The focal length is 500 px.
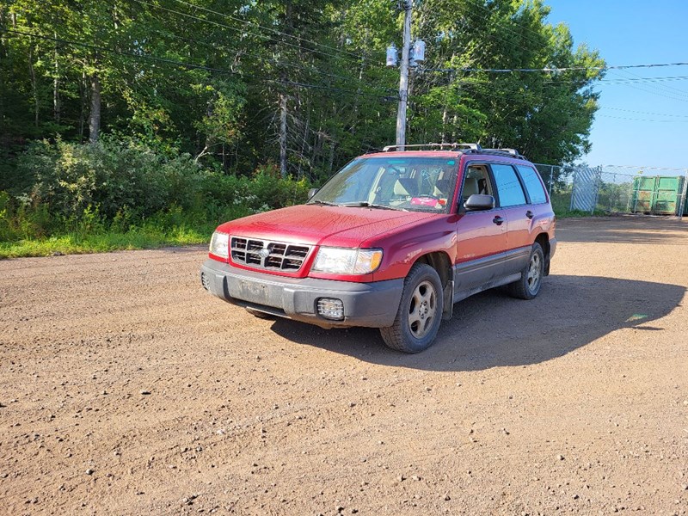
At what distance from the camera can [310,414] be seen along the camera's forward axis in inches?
134

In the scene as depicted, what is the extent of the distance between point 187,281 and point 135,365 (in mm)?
3267

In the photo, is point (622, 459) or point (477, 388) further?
point (477, 388)

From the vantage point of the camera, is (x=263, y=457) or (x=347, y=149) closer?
(x=263, y=457)

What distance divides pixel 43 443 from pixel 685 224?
28.6 metres

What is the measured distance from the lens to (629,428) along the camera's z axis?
3.40 metres

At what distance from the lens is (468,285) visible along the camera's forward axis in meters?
5.43

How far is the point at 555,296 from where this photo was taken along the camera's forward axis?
24.3 feet

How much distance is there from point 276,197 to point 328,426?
512 inches

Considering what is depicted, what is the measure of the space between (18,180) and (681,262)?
616 inches

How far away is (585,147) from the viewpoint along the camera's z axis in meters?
52.6

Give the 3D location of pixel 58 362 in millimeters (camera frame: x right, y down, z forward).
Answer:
(-2333, 852, 4055)

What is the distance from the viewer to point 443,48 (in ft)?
112

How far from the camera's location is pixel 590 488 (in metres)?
2.70

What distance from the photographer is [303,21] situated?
927 inches

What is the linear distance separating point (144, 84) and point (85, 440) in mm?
18611

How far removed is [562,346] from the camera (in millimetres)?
5098

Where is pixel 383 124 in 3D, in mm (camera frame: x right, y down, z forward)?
(2306, -7882, 29297)

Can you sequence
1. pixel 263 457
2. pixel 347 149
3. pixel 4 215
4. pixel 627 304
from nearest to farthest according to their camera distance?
pixel 263 457, pixel 627 304, pixel 4 215, pixel 347 149

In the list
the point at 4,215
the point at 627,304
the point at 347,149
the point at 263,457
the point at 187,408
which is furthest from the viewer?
the point at 347,149

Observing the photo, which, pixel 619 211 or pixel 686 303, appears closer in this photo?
pixel 686 303

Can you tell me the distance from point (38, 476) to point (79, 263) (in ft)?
20.7

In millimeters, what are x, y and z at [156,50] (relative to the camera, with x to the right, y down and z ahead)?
(-6997, -7769, 18594)
